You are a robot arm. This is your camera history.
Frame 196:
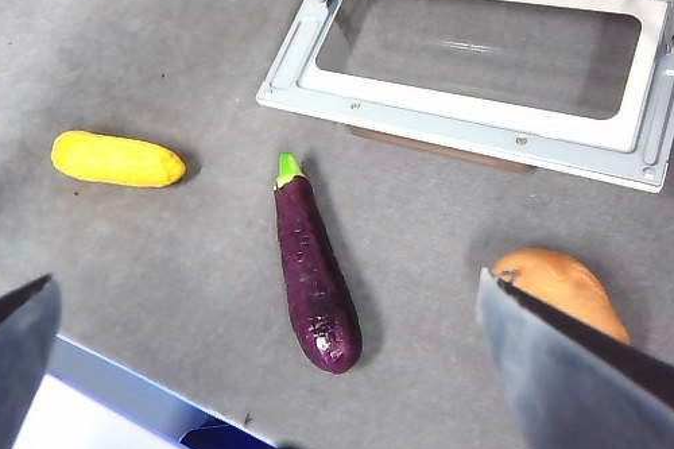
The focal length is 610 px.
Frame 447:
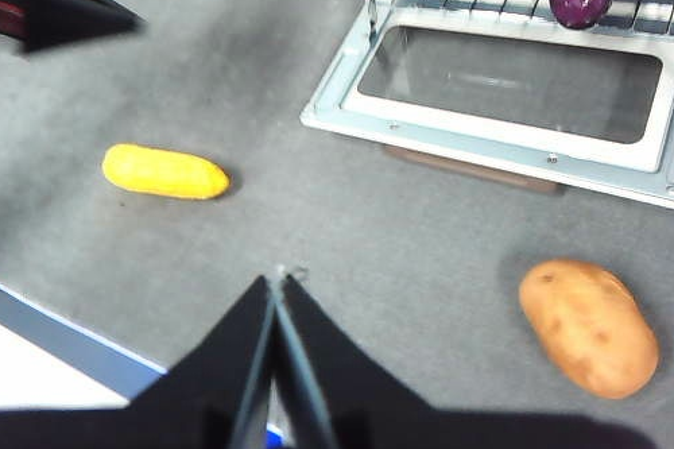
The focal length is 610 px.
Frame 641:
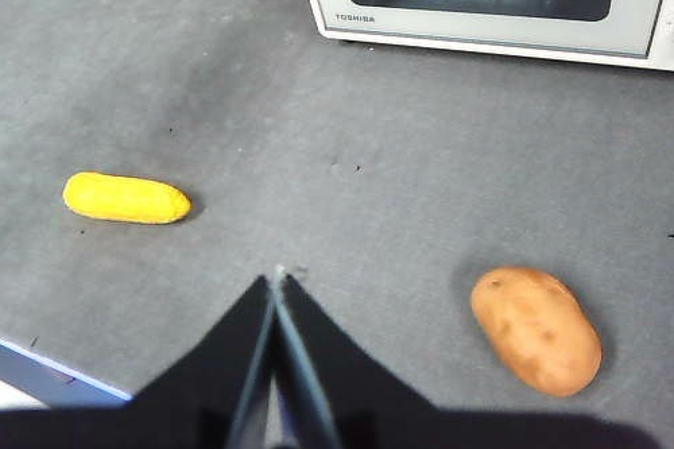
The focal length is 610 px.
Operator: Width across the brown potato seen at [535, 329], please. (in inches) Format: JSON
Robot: {"answer_in": 2.4}
